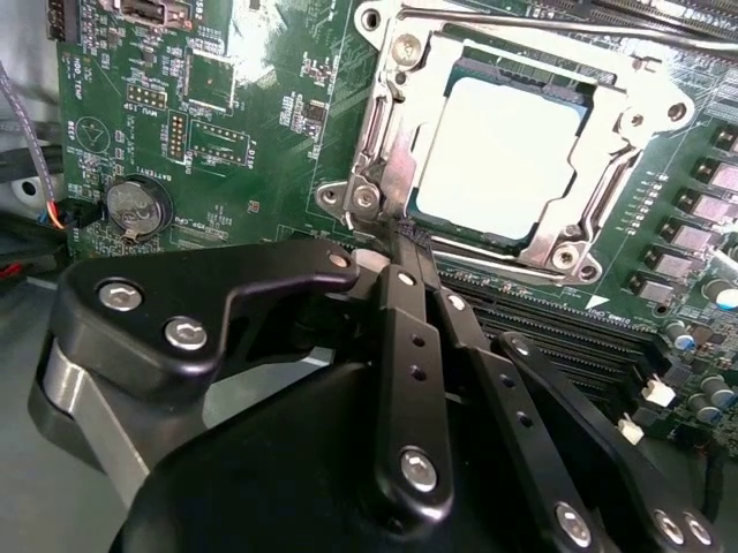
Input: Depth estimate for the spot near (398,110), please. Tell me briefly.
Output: Approximately 5.4in.
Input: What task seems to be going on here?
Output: A robot hand seems to be working on the processor socket of a computer board.
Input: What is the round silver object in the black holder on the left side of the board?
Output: A coin battery
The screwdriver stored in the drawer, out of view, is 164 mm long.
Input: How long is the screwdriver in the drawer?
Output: The screwdriver in the drawer is 164 mm long.
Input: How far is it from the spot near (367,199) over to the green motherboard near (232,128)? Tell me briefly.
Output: Roughly 2.0in in a straight line.
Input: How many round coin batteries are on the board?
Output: One
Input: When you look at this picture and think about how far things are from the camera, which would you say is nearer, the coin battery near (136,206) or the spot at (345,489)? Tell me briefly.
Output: The spot at (345,489), I think.
